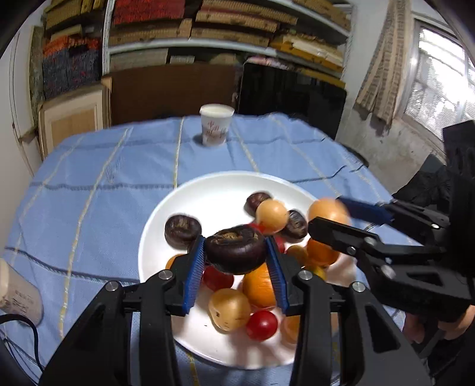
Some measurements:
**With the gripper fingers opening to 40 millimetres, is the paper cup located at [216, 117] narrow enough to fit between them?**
No.

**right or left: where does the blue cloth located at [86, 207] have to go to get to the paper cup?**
right

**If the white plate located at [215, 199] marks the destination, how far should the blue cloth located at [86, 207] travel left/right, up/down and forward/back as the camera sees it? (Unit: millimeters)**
right: 213, up: 14, forward: 32

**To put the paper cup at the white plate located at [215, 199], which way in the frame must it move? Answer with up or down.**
down

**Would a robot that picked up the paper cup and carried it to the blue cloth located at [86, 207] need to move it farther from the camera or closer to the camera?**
closer

